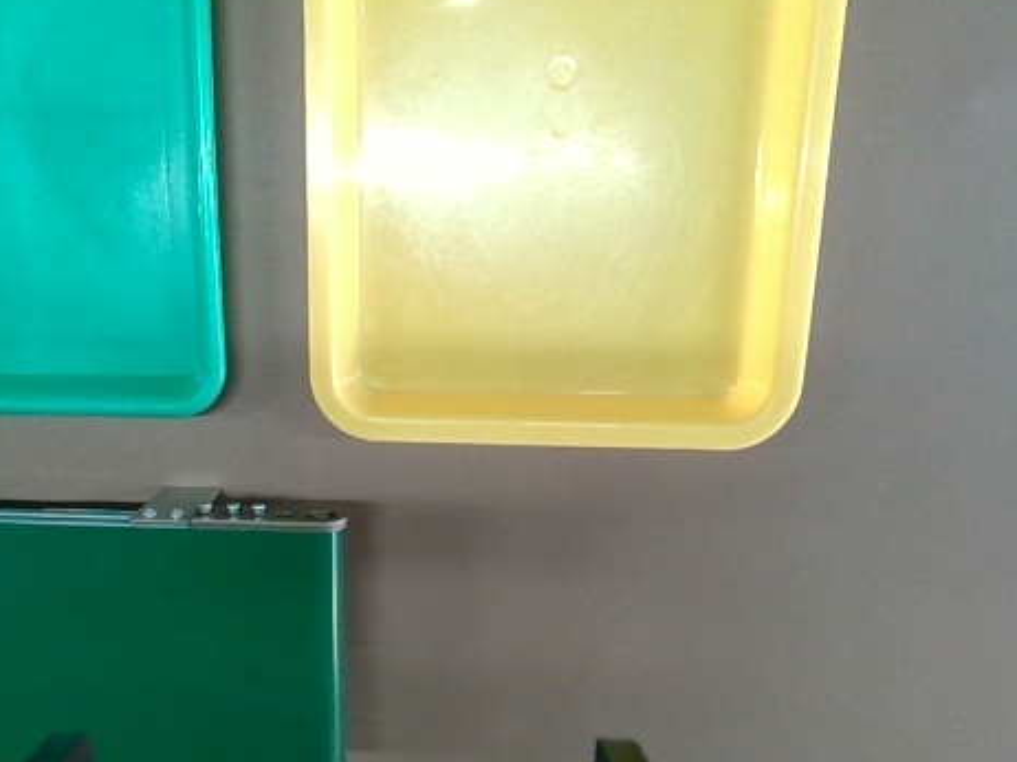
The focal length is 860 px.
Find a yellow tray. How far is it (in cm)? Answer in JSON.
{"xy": [571, 115], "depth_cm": 45.1}
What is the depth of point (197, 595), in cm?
45.9
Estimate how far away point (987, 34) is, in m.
0.428
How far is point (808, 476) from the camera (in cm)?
48.7
